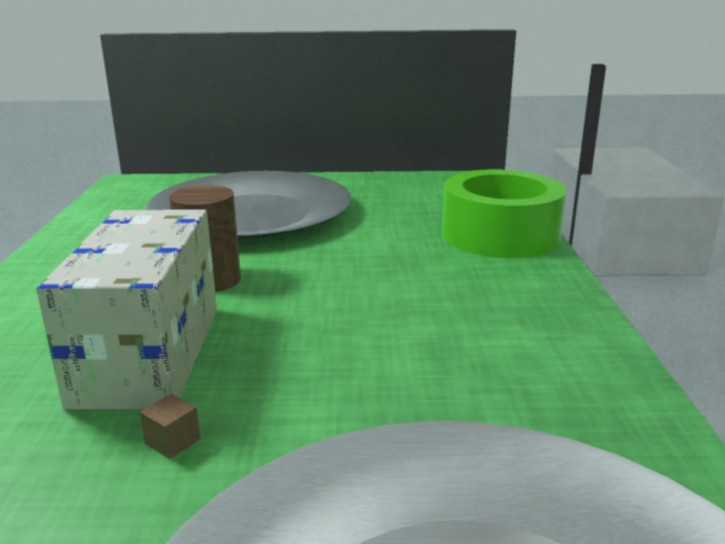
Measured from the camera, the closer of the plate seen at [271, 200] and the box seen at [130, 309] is the box.
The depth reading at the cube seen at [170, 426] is 35 centimetres.
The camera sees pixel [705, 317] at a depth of 182 centimetres.
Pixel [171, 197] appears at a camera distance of 52 centimetres.
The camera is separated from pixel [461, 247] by 61 centimetres.
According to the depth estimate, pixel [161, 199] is 69 centimetres from the camera.
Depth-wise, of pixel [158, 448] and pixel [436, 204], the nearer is pixel [158, 448].
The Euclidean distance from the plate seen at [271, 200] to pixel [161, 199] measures 11 centimetres.
